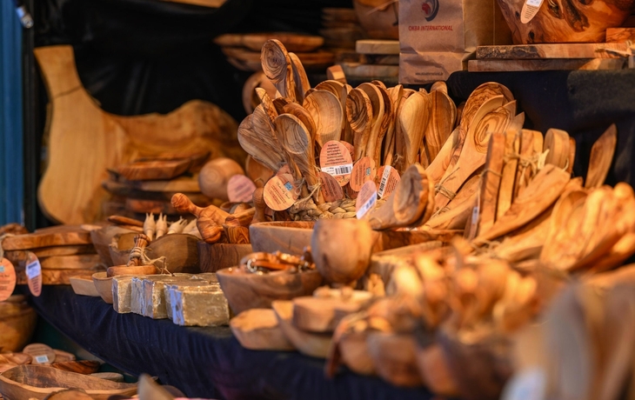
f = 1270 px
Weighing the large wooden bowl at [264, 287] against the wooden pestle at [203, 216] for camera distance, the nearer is the large wooden bowl.
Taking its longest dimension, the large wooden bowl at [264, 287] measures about 0.4 feet.
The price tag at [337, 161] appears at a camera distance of 6.3 feet.
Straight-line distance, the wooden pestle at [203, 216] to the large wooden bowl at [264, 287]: 1.5 feet.
